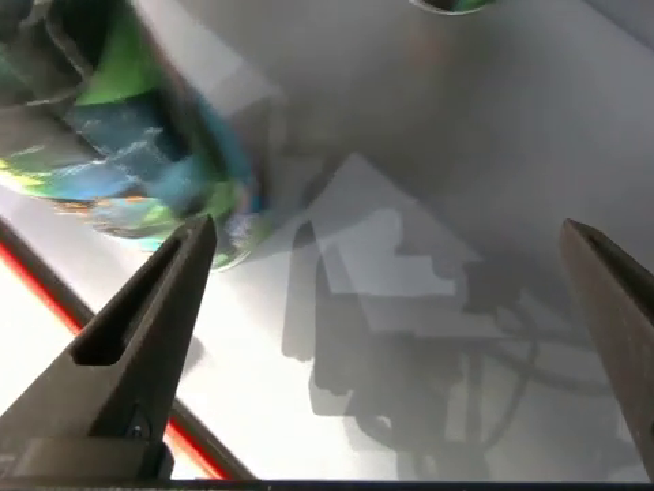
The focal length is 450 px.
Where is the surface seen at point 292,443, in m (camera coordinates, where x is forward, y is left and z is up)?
(0.203, 0.015, -0.090)

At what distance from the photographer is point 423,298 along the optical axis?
216 millimetres

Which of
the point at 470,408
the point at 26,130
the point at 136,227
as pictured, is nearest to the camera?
the point at 26,130

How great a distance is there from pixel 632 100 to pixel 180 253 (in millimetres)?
249

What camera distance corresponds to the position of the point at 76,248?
22.7cm

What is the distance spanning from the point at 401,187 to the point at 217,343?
119mm

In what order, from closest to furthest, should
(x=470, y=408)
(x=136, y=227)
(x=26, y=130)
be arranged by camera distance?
(x=26, y=130), (x=136, y=227), (x=470, y=408)

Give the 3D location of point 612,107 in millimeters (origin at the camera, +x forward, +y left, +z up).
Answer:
(230, -156, 75)

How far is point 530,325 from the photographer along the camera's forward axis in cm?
21.1

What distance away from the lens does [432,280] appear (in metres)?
0.218

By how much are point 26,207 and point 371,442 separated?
204mm

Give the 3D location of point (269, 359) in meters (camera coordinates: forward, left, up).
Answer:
(0.212, 0.027, -0.054)

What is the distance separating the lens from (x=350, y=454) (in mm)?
200

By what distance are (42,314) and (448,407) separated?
0.645 feet

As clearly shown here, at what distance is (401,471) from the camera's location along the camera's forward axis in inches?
7.76

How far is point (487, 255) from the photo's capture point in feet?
0.720

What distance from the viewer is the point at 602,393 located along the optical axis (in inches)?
7.94

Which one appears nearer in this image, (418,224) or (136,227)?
(136,227)

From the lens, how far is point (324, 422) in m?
0.204

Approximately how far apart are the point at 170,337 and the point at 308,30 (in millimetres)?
212

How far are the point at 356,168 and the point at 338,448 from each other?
136mm

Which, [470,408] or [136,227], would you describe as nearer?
[136,227]

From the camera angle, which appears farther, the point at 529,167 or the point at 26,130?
the point at 529,167
